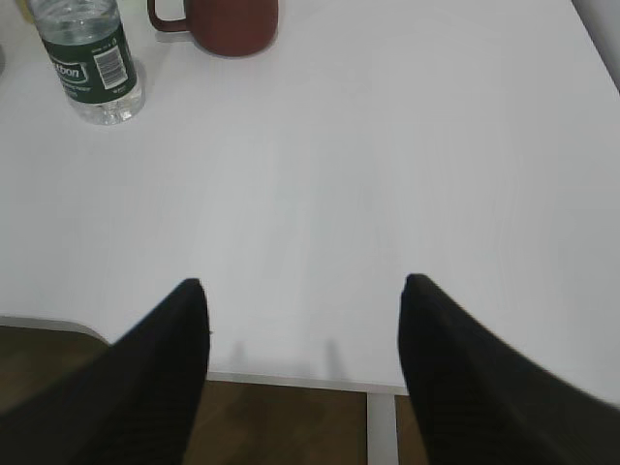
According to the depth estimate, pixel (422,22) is 46.3 cm from the camera.
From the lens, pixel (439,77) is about 41.3 cm away.
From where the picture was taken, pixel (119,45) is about 32.8 cm away.
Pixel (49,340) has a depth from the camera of 27.1 cm.
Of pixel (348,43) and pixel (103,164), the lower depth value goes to pixel (103,164).
